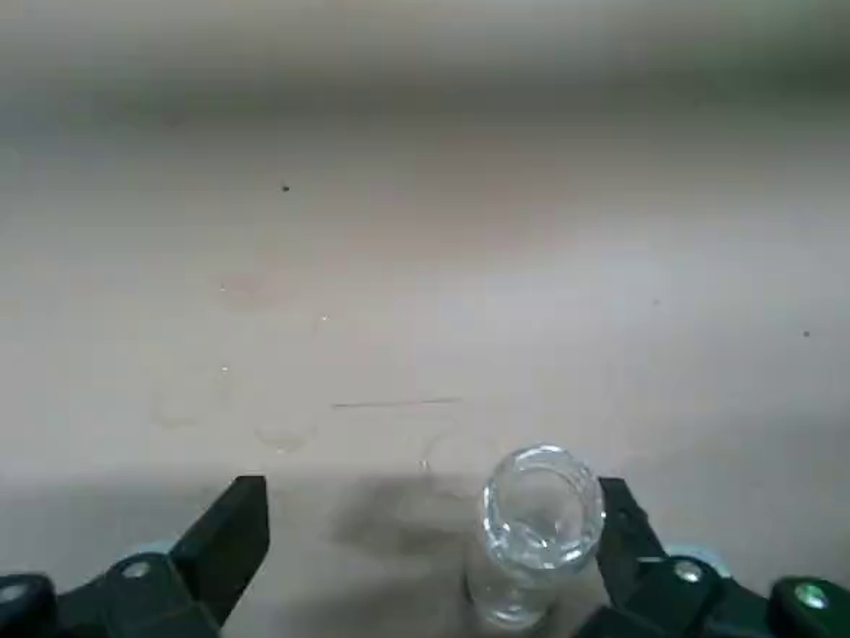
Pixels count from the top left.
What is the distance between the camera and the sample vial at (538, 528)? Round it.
13 centimetres.
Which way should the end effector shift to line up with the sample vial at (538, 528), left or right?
Should be right.
